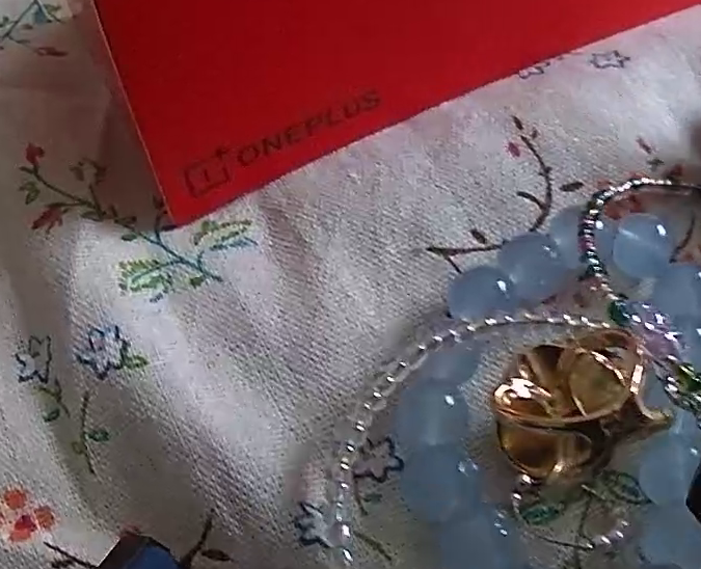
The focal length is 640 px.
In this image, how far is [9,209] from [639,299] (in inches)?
4.85

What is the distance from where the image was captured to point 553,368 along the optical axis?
0.389ft

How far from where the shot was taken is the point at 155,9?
0.111 meters

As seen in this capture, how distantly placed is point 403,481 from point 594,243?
2.21 inches

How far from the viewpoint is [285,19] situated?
12.4 cm

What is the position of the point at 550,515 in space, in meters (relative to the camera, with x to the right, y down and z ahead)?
(0.030, 0.035, 0.108)

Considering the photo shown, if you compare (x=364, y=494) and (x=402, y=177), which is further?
(x=402, y=177)

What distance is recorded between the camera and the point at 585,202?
13.8 centimetres

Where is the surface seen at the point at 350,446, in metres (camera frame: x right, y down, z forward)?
(0.000, 0.025, 0.116)

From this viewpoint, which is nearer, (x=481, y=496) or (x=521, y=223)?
(x=481, y=496)

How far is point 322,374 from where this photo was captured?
12.4 centimetres

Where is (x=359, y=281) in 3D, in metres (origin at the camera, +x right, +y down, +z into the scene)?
(0.002, 0.000, 0.134)

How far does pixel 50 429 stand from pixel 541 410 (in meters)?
0.080

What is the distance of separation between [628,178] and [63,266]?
0.109m

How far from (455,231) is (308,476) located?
5.3cm

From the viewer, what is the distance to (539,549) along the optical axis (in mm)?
105

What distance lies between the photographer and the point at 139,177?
151mm

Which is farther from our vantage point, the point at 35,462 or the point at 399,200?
the point at 399,200

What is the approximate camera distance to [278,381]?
12.4 centimetres

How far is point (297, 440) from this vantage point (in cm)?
11.7

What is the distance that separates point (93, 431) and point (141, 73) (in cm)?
5.8
